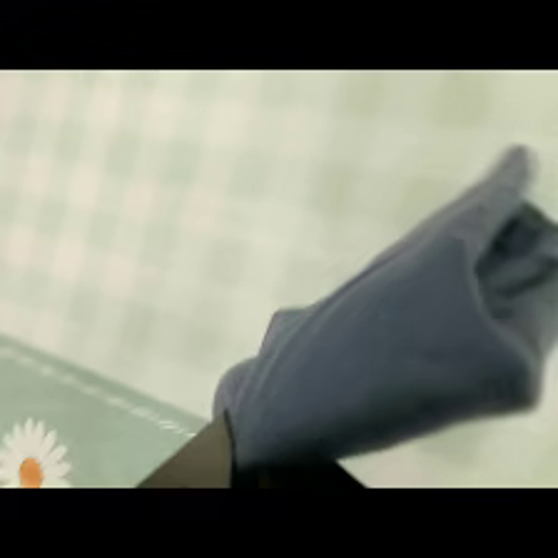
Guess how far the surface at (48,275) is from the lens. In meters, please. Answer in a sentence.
The surface at (48,275) sits 0.623 meters from the camera.
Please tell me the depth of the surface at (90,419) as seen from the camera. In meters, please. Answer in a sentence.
In camera coordinates, the surface at (90,419) has a depth of 0.589 meters.
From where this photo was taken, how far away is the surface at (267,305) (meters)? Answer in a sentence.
The surface at (267,305) has a depth from the camera of 0.495 meters.
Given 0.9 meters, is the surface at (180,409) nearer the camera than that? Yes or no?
yes
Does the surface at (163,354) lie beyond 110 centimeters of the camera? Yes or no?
no
